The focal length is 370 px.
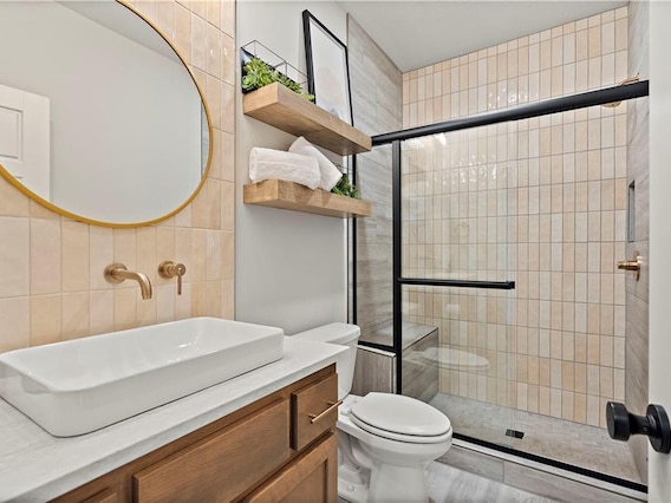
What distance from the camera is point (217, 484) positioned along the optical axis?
2.41ft

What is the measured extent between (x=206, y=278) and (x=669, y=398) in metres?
1.25

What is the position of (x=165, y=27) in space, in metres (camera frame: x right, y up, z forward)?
(-0.56, 0.74, 1.22)

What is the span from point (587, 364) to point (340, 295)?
5.46 feet

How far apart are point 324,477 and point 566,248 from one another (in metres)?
2.19

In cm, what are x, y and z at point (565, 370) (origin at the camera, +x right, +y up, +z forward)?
(150, -78, 245)

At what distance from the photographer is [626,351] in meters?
2.23

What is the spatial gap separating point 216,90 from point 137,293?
0.80 metres

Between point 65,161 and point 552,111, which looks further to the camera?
point 552,111

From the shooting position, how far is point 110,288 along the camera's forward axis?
105cm

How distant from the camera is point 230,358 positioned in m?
0.85

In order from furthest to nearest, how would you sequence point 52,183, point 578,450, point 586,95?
1. point 578,450
2. point 586,95
3. point 52,183

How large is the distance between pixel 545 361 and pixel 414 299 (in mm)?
1095

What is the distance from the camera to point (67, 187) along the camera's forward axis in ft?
3.22

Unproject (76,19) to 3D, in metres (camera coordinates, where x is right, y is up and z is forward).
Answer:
(-0.72, 0.64, 1.01)

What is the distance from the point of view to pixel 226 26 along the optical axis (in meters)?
1.44

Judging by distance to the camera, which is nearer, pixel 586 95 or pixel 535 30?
pixel 586 95

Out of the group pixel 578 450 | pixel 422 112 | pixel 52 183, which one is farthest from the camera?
pixel 422 112

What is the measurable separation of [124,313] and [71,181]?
40 centimetres

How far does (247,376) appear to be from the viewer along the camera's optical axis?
88cm

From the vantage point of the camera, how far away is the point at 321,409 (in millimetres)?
1032

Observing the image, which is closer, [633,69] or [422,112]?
[633,69]

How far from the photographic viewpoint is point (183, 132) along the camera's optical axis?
128cm
